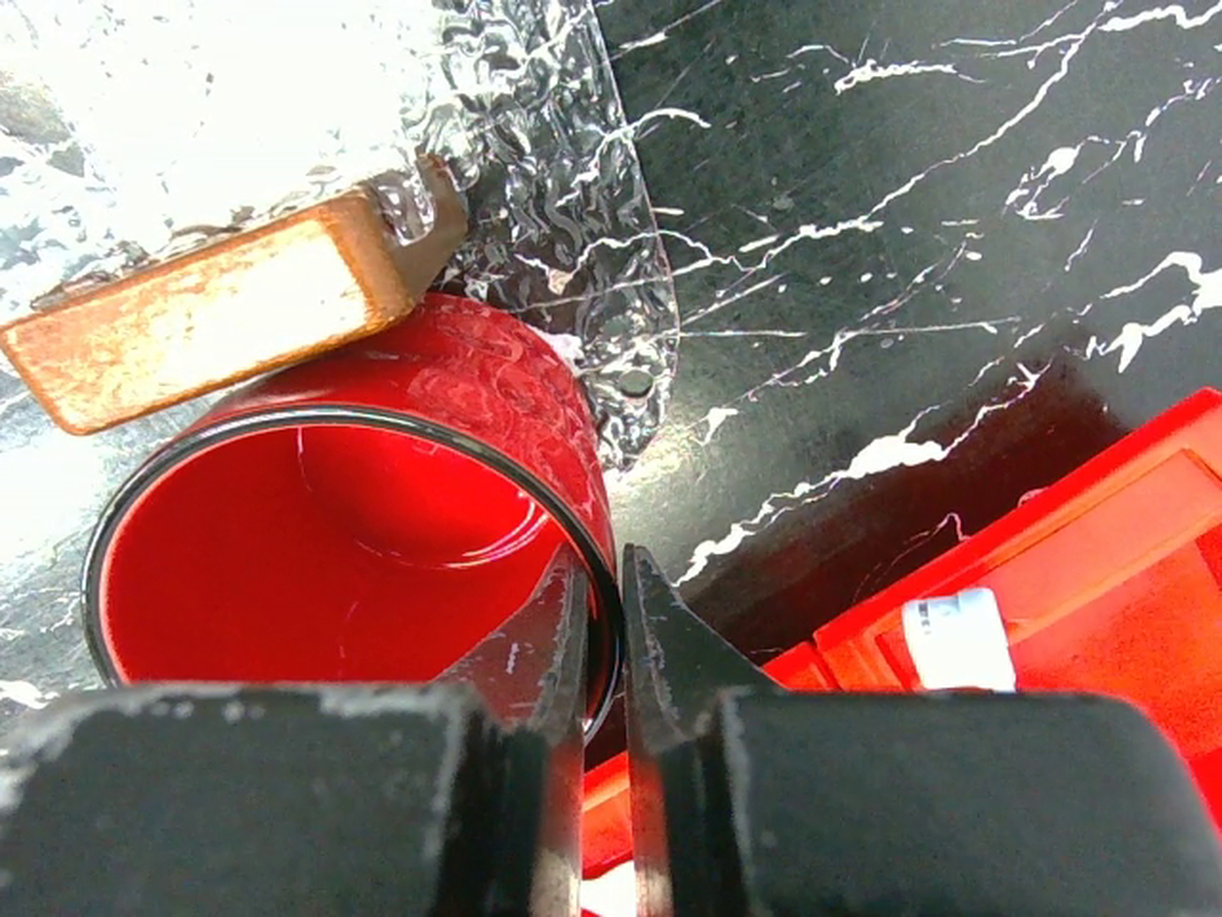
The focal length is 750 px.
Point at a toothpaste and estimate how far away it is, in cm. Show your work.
Position in the image: (957, 637)
Opposite edges: (912, 656), (1007, 636)
Apparent span = sqrt((1007 - 912)^2 + (656 - 636)^2) = 97 px
Actual span: about 2.3 cm
Depth = focal length * actual span / apparent span = 750 * 2.3 / 97 = 17.8 cm
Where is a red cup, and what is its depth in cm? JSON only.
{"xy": [344, 554], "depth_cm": 18.7}
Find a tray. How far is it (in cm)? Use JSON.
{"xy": [554, 172], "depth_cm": 17.6}
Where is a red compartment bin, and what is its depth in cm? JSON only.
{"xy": [1072, 593], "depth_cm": 18.9}
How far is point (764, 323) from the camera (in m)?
0.20
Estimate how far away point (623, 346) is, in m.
0.20
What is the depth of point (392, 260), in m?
0.11
